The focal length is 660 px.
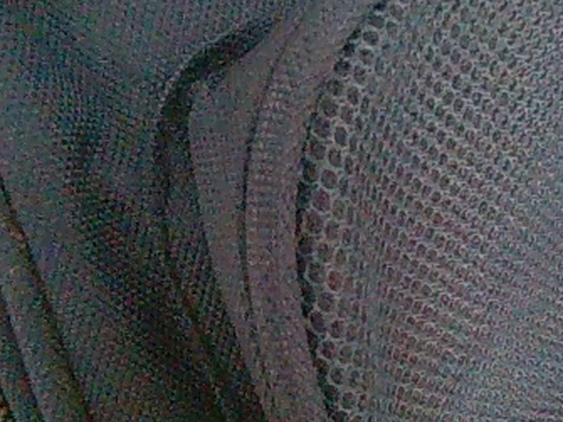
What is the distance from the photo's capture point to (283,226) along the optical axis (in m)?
0.07

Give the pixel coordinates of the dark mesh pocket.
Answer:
[545,241]

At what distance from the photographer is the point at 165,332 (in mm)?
99

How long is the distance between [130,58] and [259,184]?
4.1 centimetres

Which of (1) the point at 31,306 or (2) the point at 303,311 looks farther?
(1) the point at 31,306

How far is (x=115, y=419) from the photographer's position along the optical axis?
0.10m

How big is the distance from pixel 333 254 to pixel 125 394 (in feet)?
0.14

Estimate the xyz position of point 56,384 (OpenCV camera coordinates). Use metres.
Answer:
(-0.031, 0.024, 0.092)

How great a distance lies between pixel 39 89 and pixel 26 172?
0.039 feet

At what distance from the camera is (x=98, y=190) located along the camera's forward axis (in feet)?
0.32

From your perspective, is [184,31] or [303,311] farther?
[184,31]

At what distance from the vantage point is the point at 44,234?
93 mm

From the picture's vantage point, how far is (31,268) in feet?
0.30

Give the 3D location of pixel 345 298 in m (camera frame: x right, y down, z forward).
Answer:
(0.007, 0.009, 0.070)

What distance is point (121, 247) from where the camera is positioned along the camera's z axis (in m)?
0.10

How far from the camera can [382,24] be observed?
0.07 m

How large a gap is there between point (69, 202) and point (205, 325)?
0.083 ft
